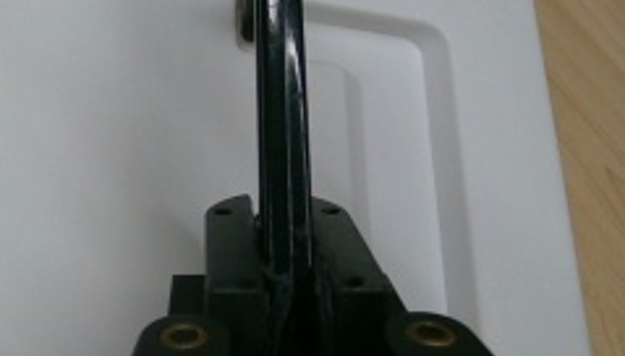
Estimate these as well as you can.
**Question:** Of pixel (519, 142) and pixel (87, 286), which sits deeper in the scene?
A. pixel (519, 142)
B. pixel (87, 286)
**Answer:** A

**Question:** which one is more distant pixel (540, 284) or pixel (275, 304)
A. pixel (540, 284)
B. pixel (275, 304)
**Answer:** A

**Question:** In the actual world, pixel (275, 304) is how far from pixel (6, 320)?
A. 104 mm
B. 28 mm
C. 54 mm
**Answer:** A

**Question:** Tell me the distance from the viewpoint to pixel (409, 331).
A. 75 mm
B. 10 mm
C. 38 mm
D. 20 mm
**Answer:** A

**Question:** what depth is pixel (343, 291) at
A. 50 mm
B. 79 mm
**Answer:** B

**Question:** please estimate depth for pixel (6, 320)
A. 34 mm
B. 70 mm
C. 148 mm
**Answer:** C

